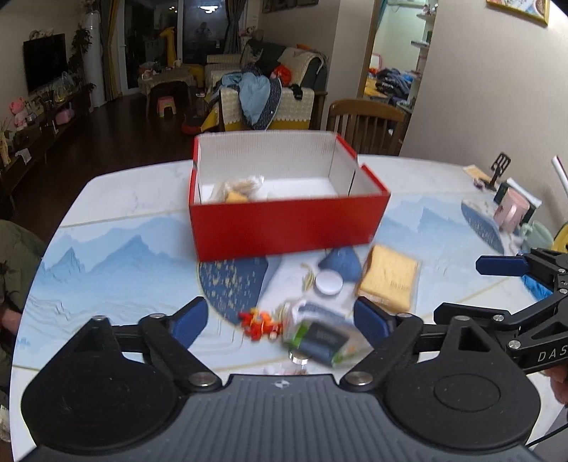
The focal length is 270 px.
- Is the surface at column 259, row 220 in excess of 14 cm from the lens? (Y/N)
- Y.
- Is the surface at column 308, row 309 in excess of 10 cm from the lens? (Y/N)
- Y.
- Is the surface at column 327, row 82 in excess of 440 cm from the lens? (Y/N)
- N.
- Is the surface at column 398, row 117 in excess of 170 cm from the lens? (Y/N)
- N.
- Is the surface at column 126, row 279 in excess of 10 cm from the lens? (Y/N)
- Y.
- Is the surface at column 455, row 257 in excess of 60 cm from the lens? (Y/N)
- N.
